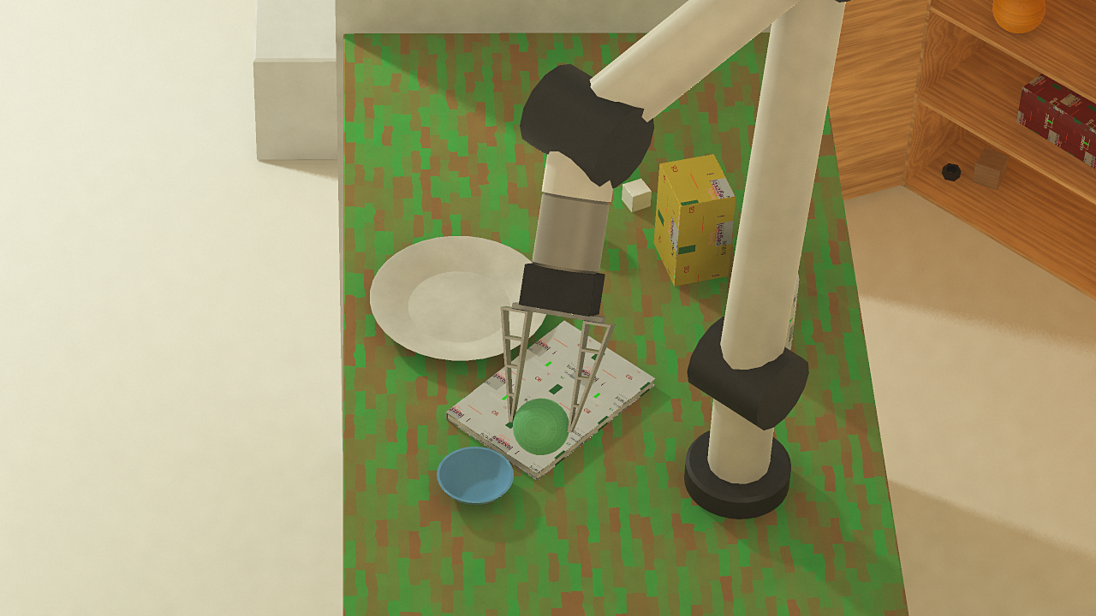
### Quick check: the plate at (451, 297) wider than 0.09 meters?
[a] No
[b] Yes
[b] Yes

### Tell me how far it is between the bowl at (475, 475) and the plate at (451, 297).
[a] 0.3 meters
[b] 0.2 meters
[a] 0.3 meters

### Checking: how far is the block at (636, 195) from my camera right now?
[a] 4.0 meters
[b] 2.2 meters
[a] 4.0 meters

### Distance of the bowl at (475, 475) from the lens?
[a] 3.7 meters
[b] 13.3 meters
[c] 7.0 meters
[a] 3.7 meters

